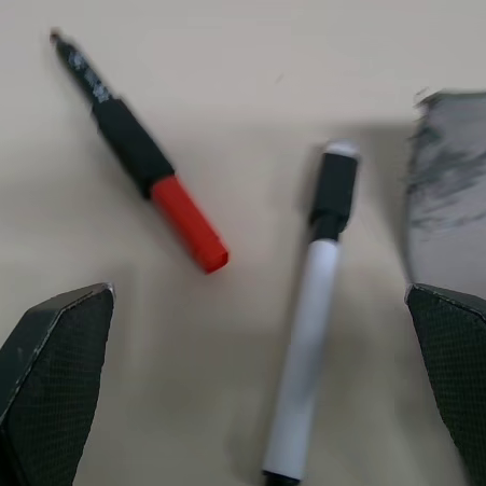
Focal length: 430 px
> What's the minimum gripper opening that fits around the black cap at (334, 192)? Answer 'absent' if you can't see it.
0.011 meters
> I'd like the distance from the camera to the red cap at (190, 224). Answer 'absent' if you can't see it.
0.123 meters
